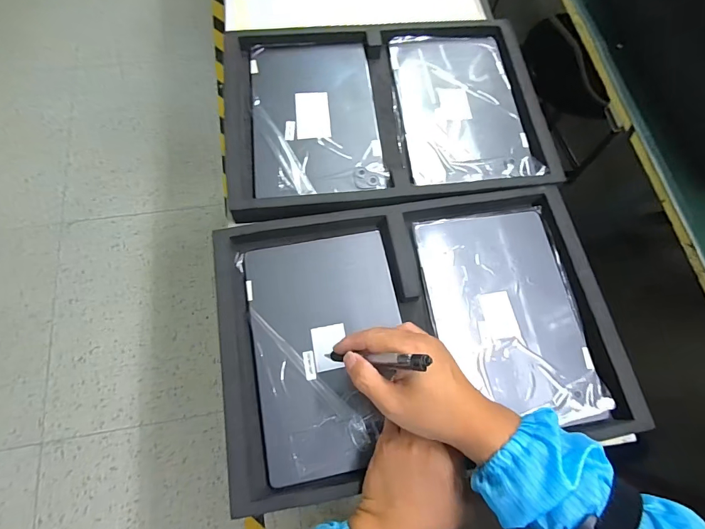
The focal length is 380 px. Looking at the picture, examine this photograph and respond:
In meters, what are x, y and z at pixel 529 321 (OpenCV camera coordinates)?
(0.206, 0.067, 0.440)

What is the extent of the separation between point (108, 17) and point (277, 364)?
1545mm

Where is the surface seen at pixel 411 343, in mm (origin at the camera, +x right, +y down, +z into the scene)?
(50, 68, 324)

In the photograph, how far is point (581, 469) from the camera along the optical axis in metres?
0.277

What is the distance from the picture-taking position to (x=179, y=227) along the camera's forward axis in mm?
1128

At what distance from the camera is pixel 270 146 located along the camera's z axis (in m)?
0.495

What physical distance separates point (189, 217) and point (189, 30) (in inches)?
28.37

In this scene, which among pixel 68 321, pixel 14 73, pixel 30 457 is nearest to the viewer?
pixel 30 457

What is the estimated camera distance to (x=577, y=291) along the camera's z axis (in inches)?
17.52

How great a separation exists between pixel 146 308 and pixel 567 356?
988mm

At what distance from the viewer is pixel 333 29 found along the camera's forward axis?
22.02 inches

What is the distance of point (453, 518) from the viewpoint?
325 mm

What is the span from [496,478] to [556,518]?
4.4 centimetres

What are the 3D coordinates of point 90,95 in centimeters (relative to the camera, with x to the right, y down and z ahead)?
(-86.0, -55.4, 123.9)

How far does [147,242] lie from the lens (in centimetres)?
107.8

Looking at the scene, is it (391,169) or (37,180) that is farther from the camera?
(37,180)

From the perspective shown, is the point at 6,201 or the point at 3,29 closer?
the point at 6,201

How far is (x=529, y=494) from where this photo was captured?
0.893 feet

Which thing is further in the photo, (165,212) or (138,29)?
(138,29)

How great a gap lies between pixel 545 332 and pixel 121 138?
130.8 centimetres

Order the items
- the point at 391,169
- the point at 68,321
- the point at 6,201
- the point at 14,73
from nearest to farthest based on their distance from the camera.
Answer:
the point at 391,169 < the point at 68,321 < the point at 6,201 < the point at 14,73

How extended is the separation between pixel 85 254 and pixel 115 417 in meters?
0.456

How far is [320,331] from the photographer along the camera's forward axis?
16.61 inches
